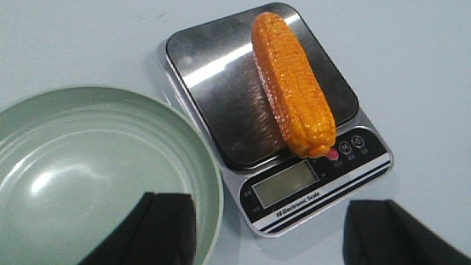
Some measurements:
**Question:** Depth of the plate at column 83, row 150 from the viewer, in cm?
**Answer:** Roughly 33.6 cm from the viewpoint.

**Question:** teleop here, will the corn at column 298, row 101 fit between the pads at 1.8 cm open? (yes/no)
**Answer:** no

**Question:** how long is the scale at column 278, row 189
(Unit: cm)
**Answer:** Best guess, 19.2 cm.

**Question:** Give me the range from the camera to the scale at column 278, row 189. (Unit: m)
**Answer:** About 0.334 m from the camera.

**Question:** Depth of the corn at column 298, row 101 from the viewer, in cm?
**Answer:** Roughly 31.2 cm.

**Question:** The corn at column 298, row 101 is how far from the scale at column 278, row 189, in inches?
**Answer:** Best guess: 2.9 in.

